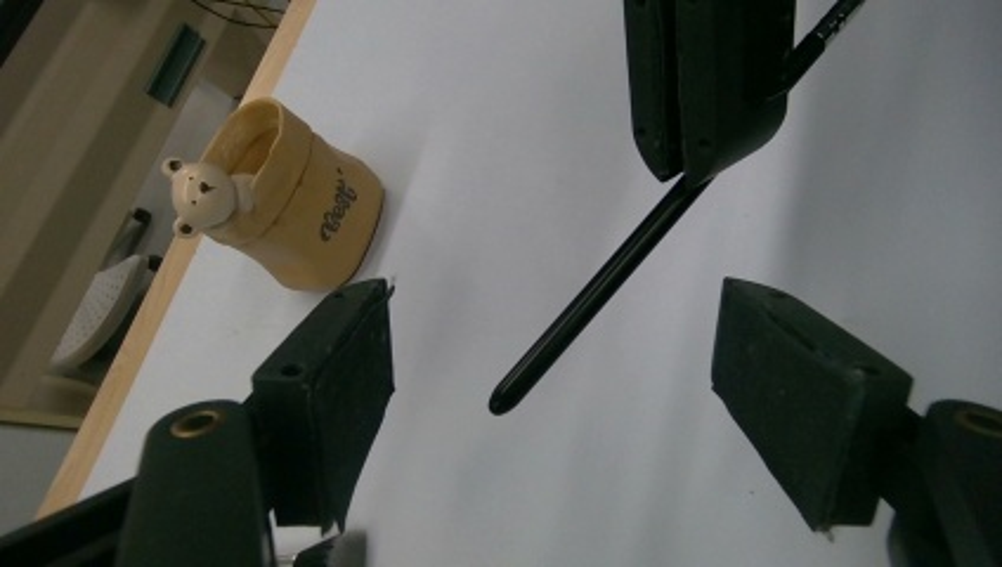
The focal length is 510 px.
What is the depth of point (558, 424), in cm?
20.4
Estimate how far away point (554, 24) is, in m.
0.290
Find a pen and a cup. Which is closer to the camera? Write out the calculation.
Pen: at (591, 294), depth ≈ 11.2 cm
Cup: at (289, 197), depth ≈ 25.1 cm
Comparison: 11.2 < 25.1
Closer: pen
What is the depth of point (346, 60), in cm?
39.5
